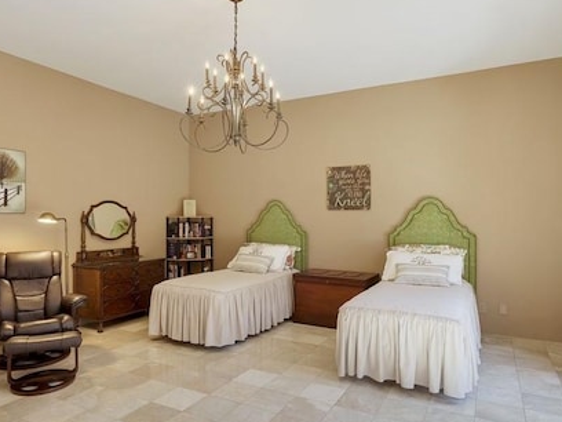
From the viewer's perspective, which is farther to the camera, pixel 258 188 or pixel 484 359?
pixel 258 188

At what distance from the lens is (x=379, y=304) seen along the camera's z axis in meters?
3.37

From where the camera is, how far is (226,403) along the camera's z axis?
9.52ft

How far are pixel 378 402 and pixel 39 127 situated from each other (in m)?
4.60

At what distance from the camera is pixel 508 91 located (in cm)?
448

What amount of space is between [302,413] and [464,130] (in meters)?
3.68

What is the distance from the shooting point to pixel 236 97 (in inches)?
121

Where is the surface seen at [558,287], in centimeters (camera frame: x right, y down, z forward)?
(298, 83, 424)

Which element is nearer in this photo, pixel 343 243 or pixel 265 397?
pixel 265 397

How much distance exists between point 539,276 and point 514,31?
2561mm

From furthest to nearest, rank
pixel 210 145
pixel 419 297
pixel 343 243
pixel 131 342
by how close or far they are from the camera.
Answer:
pixel 210 145 > pixel 343 243 > pixel 131 342 > pixel 419 297

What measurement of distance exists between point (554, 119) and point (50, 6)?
502cm

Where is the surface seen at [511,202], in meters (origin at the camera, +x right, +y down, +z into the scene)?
(2.60, -0.10, 4.46)

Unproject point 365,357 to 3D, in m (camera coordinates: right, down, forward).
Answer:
(0.71, 1.24, 3.26)

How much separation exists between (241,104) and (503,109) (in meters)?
3.15

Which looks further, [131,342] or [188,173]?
[188,173]

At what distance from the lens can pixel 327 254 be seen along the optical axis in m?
5.52

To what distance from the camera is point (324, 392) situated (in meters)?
3.10

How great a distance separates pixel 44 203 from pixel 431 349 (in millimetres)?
4417

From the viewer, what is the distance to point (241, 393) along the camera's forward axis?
3.07m

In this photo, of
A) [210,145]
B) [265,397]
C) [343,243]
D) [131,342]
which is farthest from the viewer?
[210,145]

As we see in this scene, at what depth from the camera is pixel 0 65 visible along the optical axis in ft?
13.6

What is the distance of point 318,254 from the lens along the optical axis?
18.3 ft
